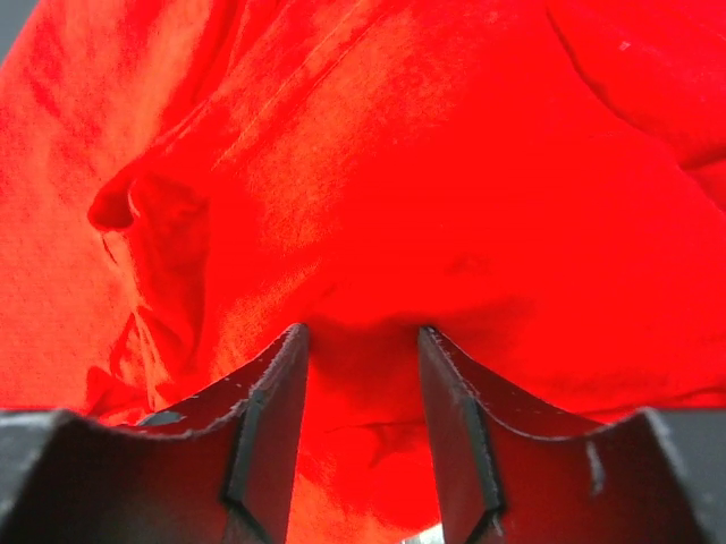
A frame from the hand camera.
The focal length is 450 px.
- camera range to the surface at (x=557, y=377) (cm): 13.0
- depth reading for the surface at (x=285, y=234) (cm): 13.7
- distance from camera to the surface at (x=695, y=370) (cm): 12.4
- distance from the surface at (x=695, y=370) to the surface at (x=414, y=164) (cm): 9.9
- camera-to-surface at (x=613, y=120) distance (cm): 12.4
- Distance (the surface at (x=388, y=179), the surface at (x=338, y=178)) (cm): 1.5
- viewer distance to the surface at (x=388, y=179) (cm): 13.1
